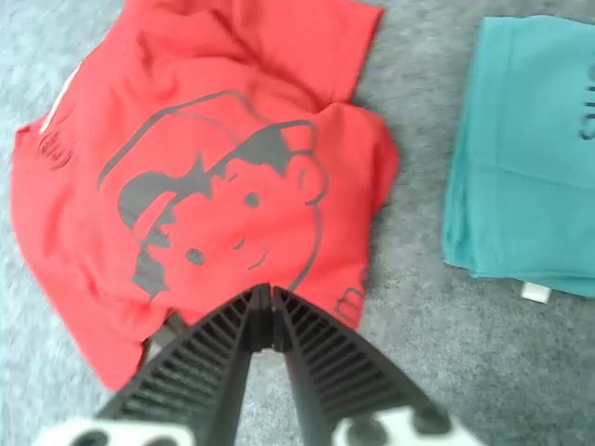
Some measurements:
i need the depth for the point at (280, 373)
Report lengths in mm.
272 mm
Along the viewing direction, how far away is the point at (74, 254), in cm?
26.9 cm
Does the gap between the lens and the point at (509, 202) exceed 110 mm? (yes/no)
yes
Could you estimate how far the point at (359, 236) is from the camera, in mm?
225 mm
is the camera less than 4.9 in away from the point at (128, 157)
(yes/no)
no
